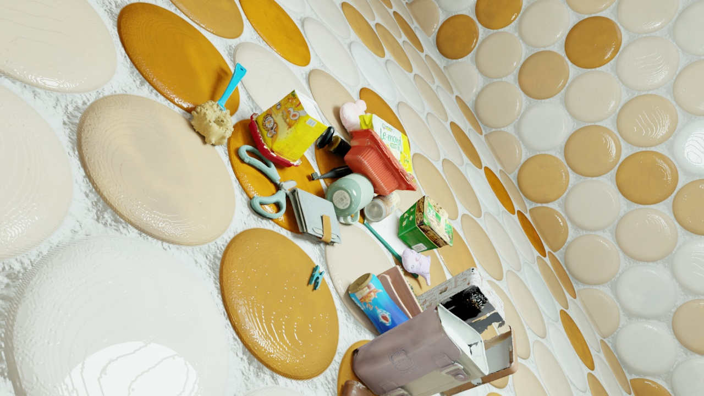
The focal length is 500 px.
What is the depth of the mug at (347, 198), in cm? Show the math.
Opposite edges: (334, 207), (373, 185)
Real size ≈ 10.0 cm
Apparent size = √((373 - 334)² + (207 - 185)²) = 45 px
Depth = focal length × real size / apparent size = 500 × 10.0 / 45 = 111.1 cm
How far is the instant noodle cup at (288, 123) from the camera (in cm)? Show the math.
Opposite edges: (259, 150), (320, 113)
Real size ≈ 14.4 cm
Apparent size = √((320 - 259)² + (150 - 113)²) = 71 px
Depth = focal length × real size / apparent size = 500 × 14.4 / 71 = 101.4 cm
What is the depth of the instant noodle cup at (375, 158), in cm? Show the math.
Opposite edges: (352, 130), (399, 190)
Real size ≈ 18.1 cm
Apparent size = √((399 - 352)² + (190 - 130)²) = 76 px
Depth = focal length × real size / apparent size = 500 × 18.1 / 76 = 119.1 cm
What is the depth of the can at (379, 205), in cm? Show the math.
Opposite edges: (365, 218), (398, 194)
Real size ≈ 10.2 cm
Apparent size = √((398 - 365)² + (218 - 194)²) = 41 px
Depth = focal length × real size / apparent size = 500 × 10.2 / 41 = 124.4 cm
